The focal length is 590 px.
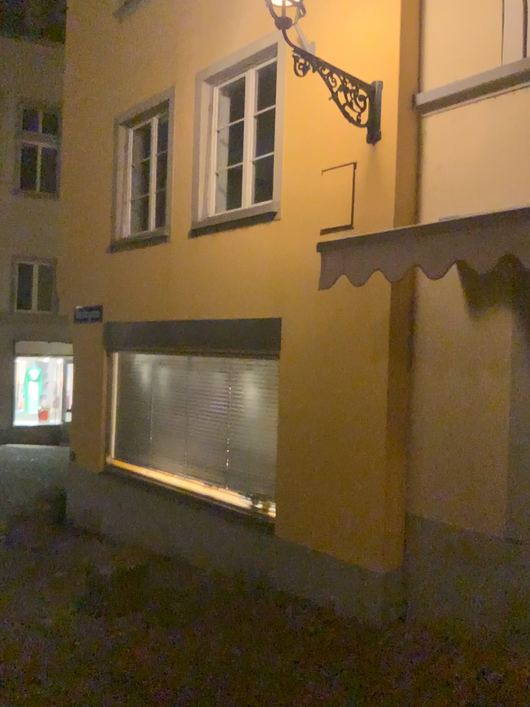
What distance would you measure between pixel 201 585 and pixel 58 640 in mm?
1215

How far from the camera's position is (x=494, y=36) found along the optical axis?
4008 mm

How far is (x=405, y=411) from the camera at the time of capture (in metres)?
4.31

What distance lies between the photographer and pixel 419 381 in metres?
4.27

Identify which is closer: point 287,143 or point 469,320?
point 469,320

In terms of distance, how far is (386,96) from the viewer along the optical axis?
4.38m

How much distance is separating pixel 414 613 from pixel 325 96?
394 centimetres

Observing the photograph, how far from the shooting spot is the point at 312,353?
476 centimetres

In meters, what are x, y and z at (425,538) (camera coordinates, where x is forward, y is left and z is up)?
(4.23, -1.15, -1.37)

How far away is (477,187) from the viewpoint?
13.2 feet

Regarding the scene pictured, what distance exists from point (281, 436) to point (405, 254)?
270 centimetres

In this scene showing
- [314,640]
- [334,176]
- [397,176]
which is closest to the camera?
[314,640]

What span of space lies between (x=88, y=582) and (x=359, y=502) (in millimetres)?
2185

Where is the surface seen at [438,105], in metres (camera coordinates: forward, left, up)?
(4.20, -1.24, 1.70)

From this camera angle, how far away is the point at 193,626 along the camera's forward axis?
425 cm

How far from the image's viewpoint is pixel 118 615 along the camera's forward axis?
4.44 meters

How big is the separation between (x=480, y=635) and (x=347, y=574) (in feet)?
3.28

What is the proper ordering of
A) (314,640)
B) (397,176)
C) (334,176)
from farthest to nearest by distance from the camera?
(334,176), (397,176), (314,640)

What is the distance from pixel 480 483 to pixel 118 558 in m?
2.83

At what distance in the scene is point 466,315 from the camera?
13.3 ft

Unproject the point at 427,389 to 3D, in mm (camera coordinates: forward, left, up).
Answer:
(4234, -1171, -311)

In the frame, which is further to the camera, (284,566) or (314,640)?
(284,566)
